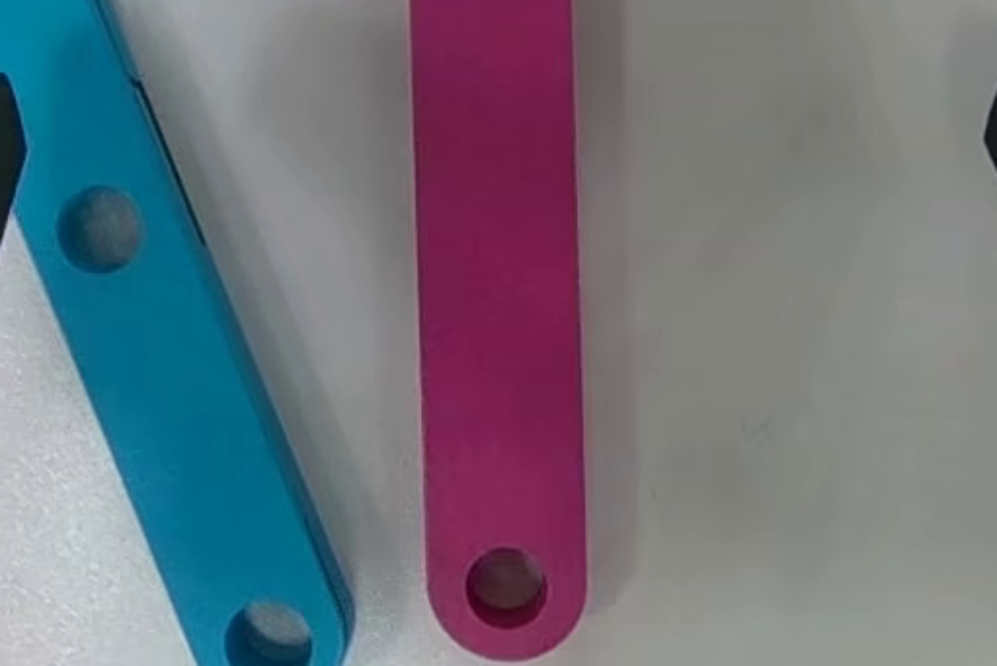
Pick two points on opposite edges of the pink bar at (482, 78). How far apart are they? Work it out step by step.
Physical size ≈ 1.7 cm
Edge pixels: (413, 81), (571, 76)
Apparent size = √((571 - 413)² + (81 - 76)²) = 158 px
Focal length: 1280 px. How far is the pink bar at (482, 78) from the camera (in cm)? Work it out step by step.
Distance from the camera = focal length · physical size / apparent size = 1280 · 1.7 / 158 = 13.8 cm
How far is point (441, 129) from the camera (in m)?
0.14
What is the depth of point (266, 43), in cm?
14.8
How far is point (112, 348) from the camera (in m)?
0.14
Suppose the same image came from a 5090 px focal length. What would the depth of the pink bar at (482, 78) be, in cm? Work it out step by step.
Distance from the camera = focal length · physical size / apparent size = 5090 · 1.7 / 158 = 54.8 cm
